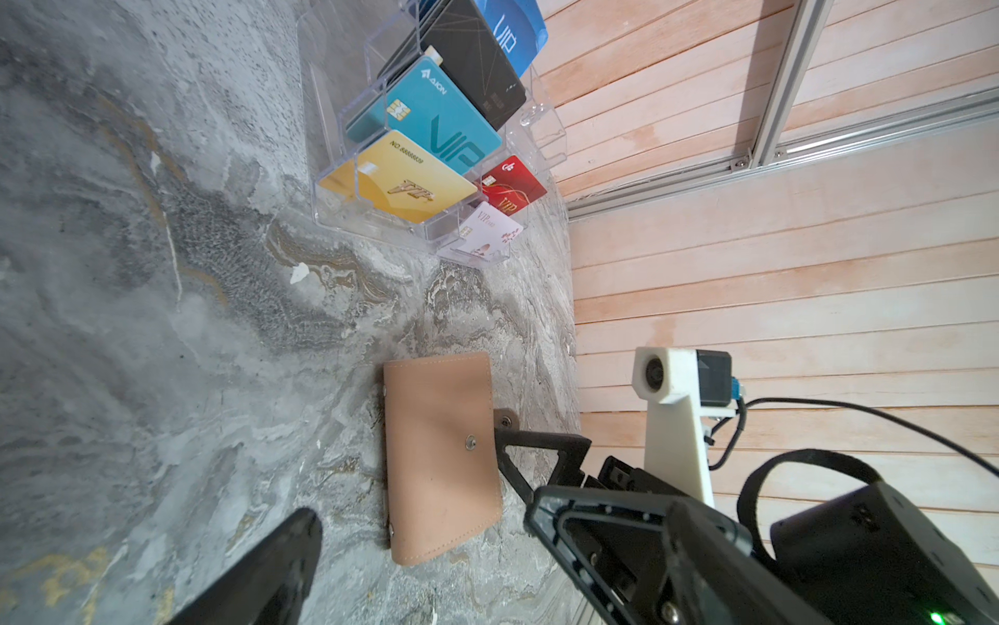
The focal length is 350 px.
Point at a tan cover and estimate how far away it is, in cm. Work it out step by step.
Pixel: (445, 500)
Edges: (387, 464), (495, 454)
Apparent size = sqrt((495 - 387)**2 + (464 - 454)**2) = 108 px
Real size ~ 7.1 cm
Distance = focal length * real size / apparent size = 350 * 7.1 / 108 = 23.0 cm
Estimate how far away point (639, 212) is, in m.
0.802
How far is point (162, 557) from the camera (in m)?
0.116
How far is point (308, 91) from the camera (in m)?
0.188
